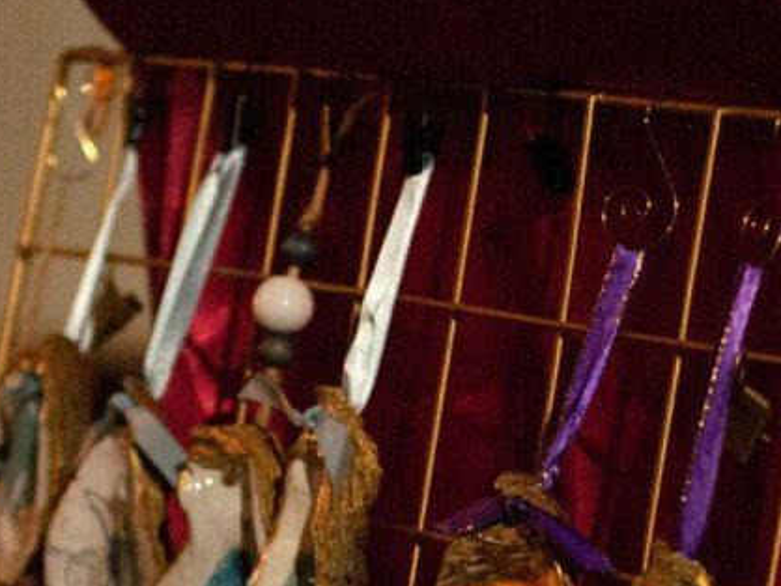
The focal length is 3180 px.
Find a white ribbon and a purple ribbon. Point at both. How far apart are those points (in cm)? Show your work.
White ribbon: at (382, 290), depth ≈ 97.5 cm
Purple ribbon: at (692, 488), depth ≈ 87.3 cm
Offset in the image plane ≈ 10.7 cm
Depth offset = 97.5 − 87.3 = 10.2 cm
Straight-line distance = √(offset in the image plane² + depth offset²) = √(10.7² + 10.2²) = 14.8 cm
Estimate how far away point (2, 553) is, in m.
1.067
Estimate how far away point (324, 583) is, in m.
0.930
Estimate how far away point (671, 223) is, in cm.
93.2
